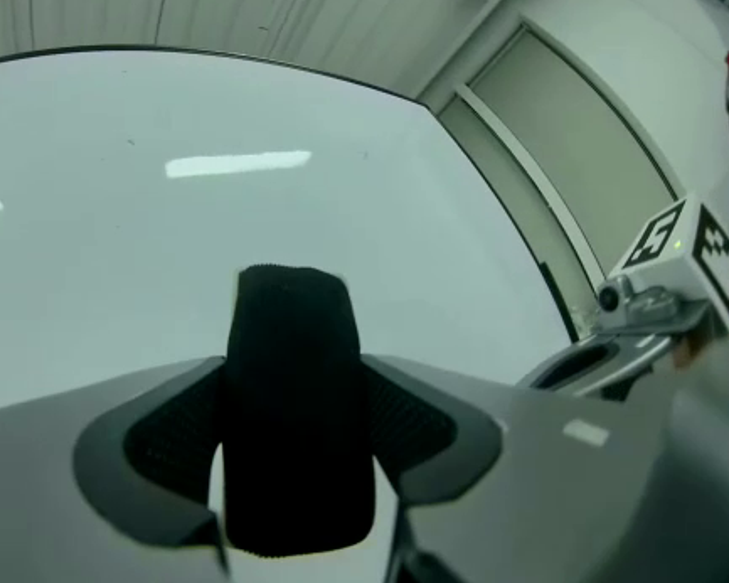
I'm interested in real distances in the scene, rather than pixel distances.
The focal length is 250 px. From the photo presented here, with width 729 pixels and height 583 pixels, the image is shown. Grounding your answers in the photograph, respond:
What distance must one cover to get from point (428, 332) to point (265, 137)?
11.57 inches

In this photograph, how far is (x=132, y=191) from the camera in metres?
0.142

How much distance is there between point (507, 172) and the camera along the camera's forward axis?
1.646 meters

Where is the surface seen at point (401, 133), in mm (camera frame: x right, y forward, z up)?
(88, 455, 307)

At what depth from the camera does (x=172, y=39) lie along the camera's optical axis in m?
0.603

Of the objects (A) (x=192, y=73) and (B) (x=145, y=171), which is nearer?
(B) (x=145, y=171)

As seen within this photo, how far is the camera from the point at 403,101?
21.92 inches

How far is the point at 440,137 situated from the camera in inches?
22.39

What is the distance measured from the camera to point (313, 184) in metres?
0.266

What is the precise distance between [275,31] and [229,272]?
60.99 inches

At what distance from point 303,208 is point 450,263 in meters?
0.219

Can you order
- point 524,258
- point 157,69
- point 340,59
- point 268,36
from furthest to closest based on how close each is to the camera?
point 340,59, point 268,36, point 524,258, point 157,69

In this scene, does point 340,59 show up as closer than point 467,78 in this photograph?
Yes

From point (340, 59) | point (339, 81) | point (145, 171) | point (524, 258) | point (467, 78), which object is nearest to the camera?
point (145, 171)

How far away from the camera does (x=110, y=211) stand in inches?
5.04

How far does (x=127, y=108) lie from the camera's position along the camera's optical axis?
0.490ft

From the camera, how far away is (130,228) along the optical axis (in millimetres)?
137

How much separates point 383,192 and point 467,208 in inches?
8.55

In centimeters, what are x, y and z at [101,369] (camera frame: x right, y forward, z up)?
(-15.6, 10.7, -6.0)

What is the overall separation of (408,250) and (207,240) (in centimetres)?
22.9

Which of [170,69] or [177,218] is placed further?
[170,69]

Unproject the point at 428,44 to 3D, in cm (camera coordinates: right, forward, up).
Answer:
(60.7, 138.9, 176.3)

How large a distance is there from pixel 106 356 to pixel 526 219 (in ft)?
6.831
